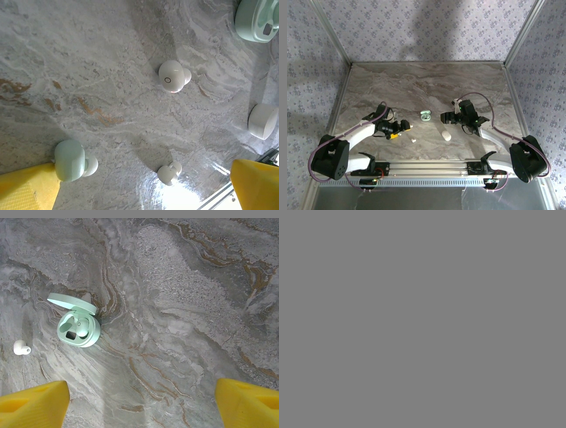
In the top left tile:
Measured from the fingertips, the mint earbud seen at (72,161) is 3.7 cm away.
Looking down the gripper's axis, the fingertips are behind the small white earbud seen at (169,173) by 4.0 cm.
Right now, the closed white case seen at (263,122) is 21.9 cm from the gripper tips.
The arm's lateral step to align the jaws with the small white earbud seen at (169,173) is 2.3 cm to the right.
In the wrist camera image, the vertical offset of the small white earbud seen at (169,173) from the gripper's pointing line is 4.5 cm down.
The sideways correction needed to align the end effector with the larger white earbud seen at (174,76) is 1.8 cm to the right.
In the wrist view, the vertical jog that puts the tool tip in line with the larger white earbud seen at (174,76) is 4.3 cm up.
